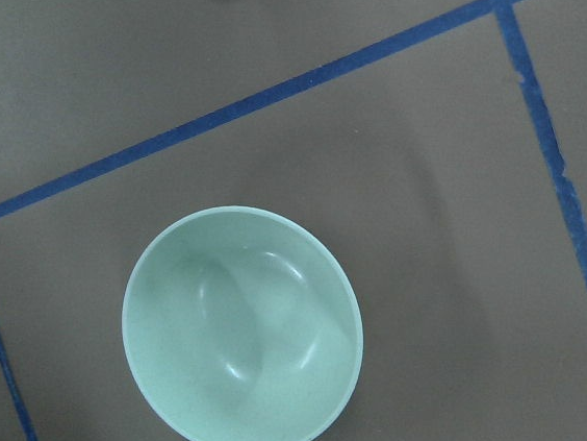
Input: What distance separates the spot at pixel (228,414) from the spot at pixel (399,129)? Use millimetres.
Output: 197 mm
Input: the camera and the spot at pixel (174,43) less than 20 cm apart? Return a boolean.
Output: false
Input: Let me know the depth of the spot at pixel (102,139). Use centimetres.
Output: 33.4 cm
